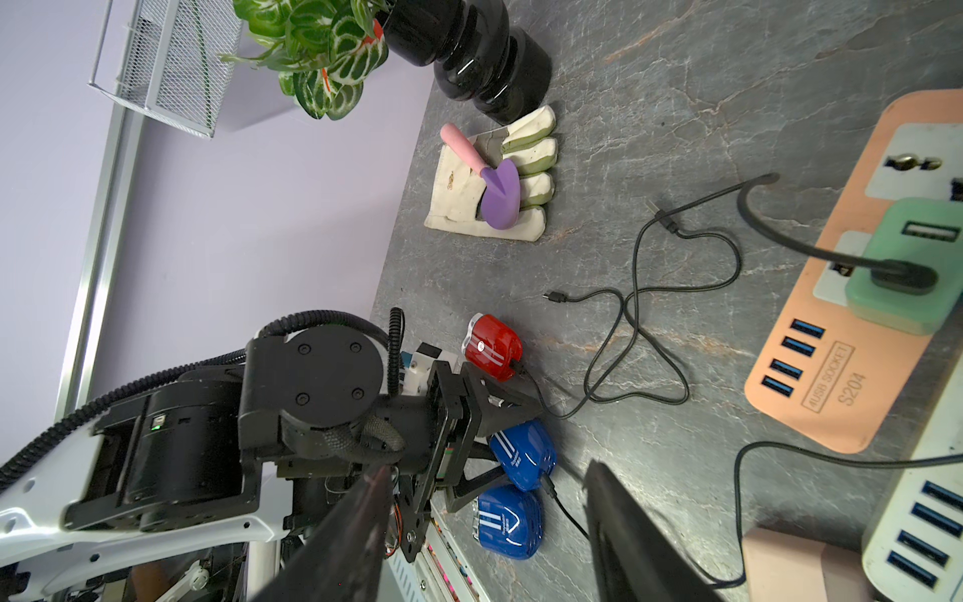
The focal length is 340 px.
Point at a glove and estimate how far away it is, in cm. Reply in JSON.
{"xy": [459, 208], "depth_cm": 47.2}
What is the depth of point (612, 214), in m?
0.30
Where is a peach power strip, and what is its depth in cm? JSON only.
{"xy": [813, 397], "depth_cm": 16.6}
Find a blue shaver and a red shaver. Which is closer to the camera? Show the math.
Blue shaver: pixel (524, 454), depth ~ 28.5 cm
Red shaver: pixel (491, 347), depth ~ 34.6 cm
Compare the depths: 28.5 < 34.6
Closer to the camera: blue shaver
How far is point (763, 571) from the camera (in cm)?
17.3
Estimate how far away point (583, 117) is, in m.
0.34
